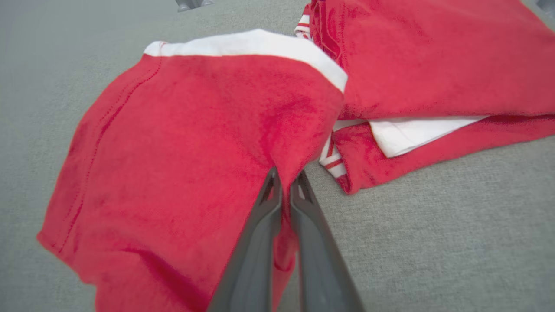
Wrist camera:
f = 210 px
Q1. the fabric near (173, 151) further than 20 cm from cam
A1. No.

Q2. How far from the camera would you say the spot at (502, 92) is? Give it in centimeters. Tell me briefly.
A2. The camera is separated from the spot at (502, 92) by 13.8 cm.

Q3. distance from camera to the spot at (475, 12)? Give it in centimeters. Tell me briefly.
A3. From the viewpoint of this photo, the spot at (475, 12) is 16.4 cm away.

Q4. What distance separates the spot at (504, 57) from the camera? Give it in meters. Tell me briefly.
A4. From where the picture was taken, the spot at (504, 57) is about 0.145 m away.

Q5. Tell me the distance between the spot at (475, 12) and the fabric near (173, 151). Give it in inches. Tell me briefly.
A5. From the spot at (475, 12) to the fabric near (173, 151) it is 10.1 in.

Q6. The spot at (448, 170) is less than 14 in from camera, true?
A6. Yes.

